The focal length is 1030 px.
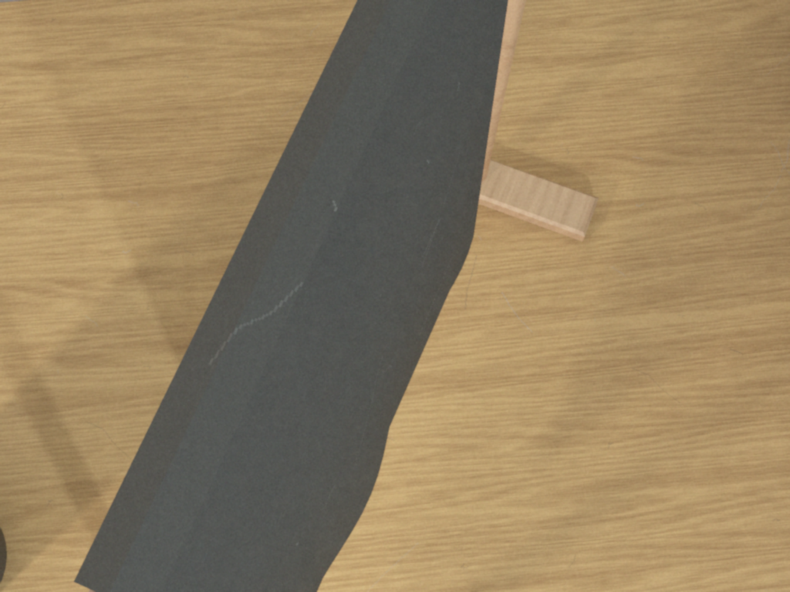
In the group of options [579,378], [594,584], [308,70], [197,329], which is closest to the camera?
[197,329]

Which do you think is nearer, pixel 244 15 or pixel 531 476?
pixel 531 476

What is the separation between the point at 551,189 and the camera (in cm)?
67.6

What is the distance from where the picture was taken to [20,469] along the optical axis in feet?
2.04

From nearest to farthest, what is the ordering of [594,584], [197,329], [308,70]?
[197,329], [594,584], [308,70]

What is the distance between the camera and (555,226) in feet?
2.20

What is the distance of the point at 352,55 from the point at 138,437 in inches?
17.21

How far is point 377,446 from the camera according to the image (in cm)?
48.5

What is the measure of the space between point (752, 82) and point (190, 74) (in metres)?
0.39

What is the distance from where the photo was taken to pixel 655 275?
66.9cm

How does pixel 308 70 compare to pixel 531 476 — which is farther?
pixel 308 70

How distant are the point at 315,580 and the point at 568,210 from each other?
306 mm

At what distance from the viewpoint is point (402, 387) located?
0.52 meters

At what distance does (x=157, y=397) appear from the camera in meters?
0.64

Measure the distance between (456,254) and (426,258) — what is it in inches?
4.37

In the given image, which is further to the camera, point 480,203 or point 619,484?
point 480,203

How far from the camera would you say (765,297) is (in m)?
0.67

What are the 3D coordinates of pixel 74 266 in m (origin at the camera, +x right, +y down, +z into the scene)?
(-0.207, -0.019, 0.665)

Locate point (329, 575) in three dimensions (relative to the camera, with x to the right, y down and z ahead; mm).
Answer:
(-38, 164, 602)

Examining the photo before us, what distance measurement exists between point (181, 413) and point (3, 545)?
1.464ft

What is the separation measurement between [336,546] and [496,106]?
10.21 inches

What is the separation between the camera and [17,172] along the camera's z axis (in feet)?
2.25

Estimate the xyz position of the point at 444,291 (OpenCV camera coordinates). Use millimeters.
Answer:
(26, -2, 541)
